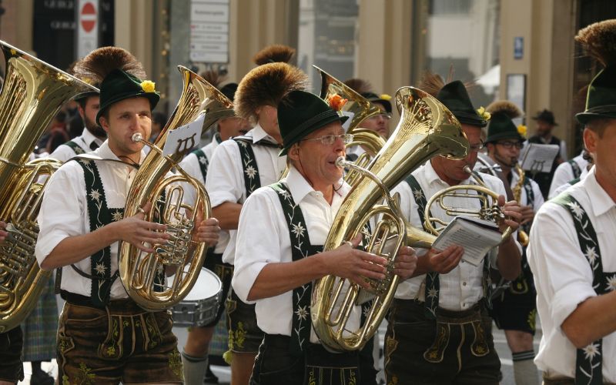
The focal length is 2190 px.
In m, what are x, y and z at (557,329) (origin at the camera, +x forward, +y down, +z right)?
(7.04, 0.44, 0.80)

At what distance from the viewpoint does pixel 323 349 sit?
8692 mm

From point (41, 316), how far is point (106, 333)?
502cm

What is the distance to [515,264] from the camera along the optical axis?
34.9ft

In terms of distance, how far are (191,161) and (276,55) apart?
1.46 m

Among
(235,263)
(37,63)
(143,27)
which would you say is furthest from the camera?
(143,27)

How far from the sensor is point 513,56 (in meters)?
30.1

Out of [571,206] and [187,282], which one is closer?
[571,206]

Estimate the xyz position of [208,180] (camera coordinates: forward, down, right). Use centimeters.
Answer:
(1228, -7, -56)

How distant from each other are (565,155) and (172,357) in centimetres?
1739

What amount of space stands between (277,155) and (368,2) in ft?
71.6

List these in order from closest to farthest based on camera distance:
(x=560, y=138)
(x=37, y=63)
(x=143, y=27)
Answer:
(x=37, y=63) < (x=560, y=138) < (x=143, y=27)

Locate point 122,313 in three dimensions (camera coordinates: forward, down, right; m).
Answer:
(9.79, 0.54, -0.83)

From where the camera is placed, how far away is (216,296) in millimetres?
12062

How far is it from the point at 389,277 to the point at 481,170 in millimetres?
3768

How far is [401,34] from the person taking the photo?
33.8 m

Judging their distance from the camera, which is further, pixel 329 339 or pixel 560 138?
pixel 560 138

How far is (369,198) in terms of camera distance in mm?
8354

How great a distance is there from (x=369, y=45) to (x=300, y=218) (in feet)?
83.8

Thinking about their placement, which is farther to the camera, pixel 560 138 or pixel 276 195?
pixel 560 138

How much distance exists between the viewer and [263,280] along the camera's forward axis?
8.25 meters

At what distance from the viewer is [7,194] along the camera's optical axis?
35.4ft

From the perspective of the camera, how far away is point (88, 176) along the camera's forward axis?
32.0ft
